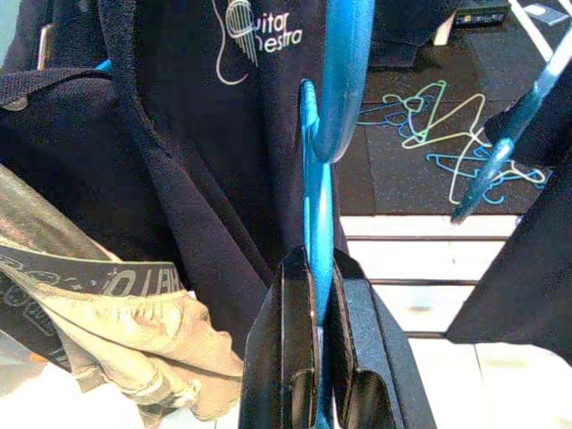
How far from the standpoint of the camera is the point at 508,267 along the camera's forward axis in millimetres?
441

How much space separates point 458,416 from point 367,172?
0.665 m

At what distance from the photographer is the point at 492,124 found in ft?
1.362

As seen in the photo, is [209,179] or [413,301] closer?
[209,179]

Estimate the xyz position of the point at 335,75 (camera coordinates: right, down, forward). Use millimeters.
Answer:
(9, -23, 60)

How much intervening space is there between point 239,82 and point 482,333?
531 millimetres

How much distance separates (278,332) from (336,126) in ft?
0.135

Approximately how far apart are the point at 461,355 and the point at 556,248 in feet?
1.683

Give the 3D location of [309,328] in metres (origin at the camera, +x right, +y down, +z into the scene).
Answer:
(0.005, 0.023, 0.071)

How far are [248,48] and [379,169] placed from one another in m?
0.965

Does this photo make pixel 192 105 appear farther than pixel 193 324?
No

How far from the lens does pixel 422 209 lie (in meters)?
1.026

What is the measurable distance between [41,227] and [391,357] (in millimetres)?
198

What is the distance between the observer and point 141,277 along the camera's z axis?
0.250 meters

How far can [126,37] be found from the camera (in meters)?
0.158

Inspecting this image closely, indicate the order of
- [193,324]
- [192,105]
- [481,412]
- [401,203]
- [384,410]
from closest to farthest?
[384,410] < [192,105] < [193,324] < [481,412] < [401,203]

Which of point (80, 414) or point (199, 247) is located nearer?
point (199, 247)

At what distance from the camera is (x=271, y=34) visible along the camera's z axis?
19.9cm

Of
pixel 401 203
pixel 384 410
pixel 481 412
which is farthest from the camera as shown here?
pixel 401 203

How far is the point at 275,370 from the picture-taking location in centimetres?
6.6

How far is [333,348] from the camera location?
7.7 centimetres

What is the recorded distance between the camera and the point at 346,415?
0.072 meters

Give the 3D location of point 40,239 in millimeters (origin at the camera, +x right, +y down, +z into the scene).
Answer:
(-133, 15, 196)
